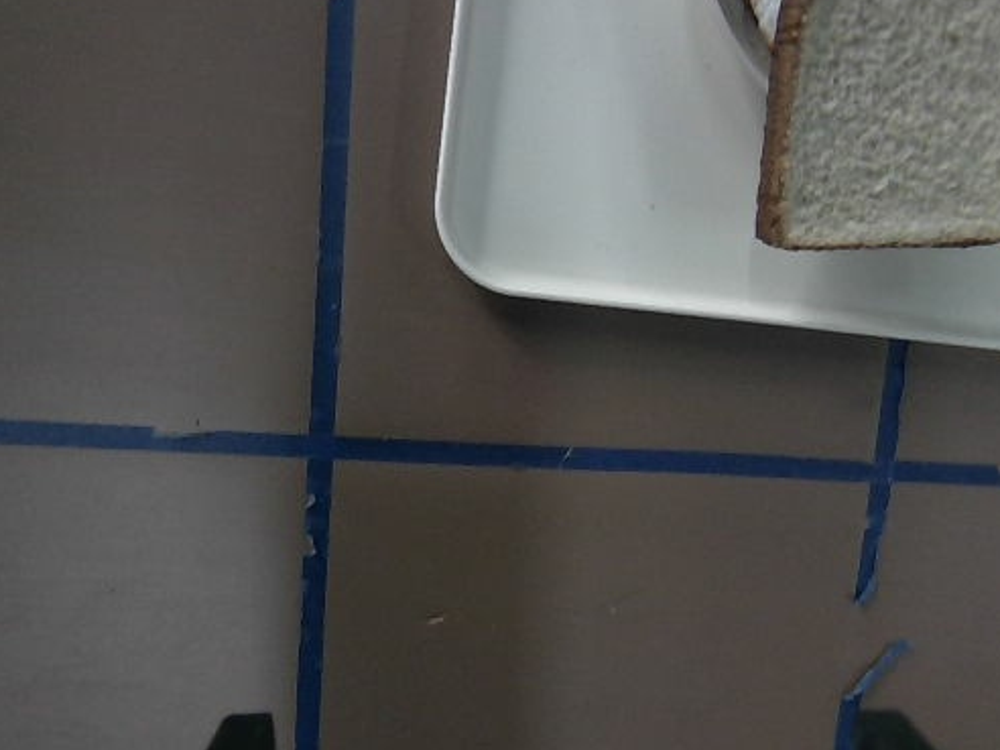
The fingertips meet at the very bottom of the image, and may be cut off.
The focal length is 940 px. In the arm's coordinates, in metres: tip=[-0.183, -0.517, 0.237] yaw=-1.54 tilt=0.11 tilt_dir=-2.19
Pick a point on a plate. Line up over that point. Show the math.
Plate: at (604, 110)
Spot straight below the gripper: (461, 439)
Error right in the image ≈ 0.059 m
Error up in the image ≈ 0.134 m
Image right, in the arm's axes = (cos(yaw), sin(yaw)) = (cos(-1.54), sin(-1.54)) = (0.031, -1.000)
Image up, in the arm's axes = (-sin(yaw), cos(yaw)) = (1.000, 0.031)
Move = error right × image right + error up × image up = 0.059 × (0.031, -1.000) + 0.134 × (1.000, 0.031) = (0.136, -0.055) m
Goal = tip + move = (-0.183, -0.517) + (0.136, -0.055) = (-0.047, -0.572) m
Distance to move = √(0.136² + (-0.055)²) = 0.147 m
Lined up to begin with (within 0.02 m)? 0.147 ≥ 0.02, so no
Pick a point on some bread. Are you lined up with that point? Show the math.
Bread: at (925, 21)
Spot straight below the gripper: (461, 439)
Error right in the image ≈ 0.130 m
Error up in the image ≈ 0.145 m
Image right, in the arm's axes = (cos(yaw), sin(yaw)) = (cos(-1.54), sin(-1.54)) = (0.031, -1.000)
Image up, in the arm's axes = (-sin(yaw), cos(yaw)) = (1.000, 0.031)
Move = error right × image right + error up × image up = 0.130 × (0.031, -1.000) + 0.145 × (1.000, 0.031) = (0.149, -0.126) m
Goal = tip + move = (-0.183, -0.517) + (0.149, -0.126) = (-0.034, -0.643) m
Distance to move = √(0.149² + (-0.126)²) = 0.195 m
Lined up (within 0.02 m)? 0.195 ≥ 0.02, so no
